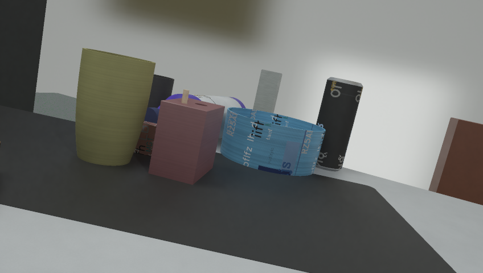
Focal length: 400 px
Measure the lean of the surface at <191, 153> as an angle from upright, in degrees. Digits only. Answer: 0
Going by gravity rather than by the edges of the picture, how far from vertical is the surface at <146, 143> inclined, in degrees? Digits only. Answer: 0
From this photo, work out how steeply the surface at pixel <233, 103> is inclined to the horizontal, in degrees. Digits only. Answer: 36
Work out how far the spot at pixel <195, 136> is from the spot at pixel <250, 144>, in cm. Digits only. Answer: 13
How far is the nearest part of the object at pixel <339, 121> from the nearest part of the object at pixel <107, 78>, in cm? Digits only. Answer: 27
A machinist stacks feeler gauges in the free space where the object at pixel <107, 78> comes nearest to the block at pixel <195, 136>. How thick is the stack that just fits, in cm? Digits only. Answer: 2
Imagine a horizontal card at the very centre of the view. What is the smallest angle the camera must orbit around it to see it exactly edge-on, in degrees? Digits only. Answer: 10
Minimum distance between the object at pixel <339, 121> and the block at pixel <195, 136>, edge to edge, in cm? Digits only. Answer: 19
